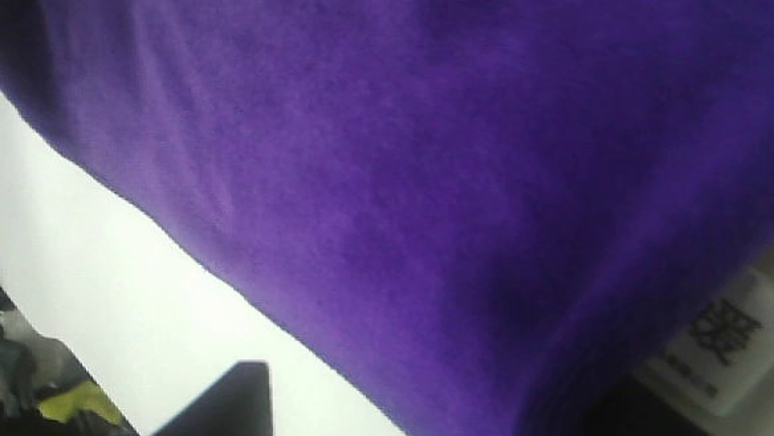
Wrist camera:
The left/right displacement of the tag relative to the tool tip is 4.3 centimetres to the right.
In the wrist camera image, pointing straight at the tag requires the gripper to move up.
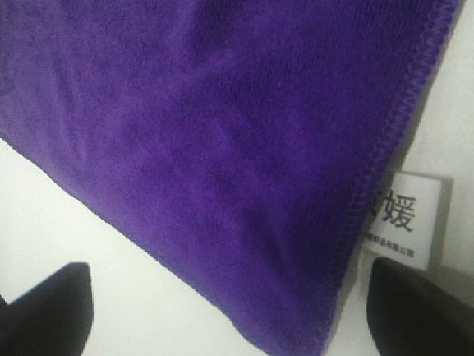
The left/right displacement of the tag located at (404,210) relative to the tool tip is 4.8 centimetres to the right.
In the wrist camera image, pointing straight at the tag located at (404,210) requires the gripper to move up.
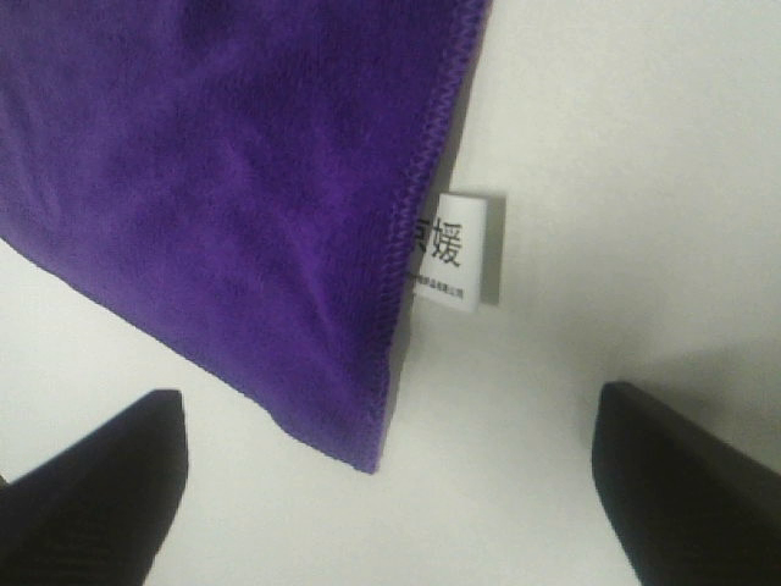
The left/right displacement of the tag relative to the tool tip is 1.3 centimetres to the right.
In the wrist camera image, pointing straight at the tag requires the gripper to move up.
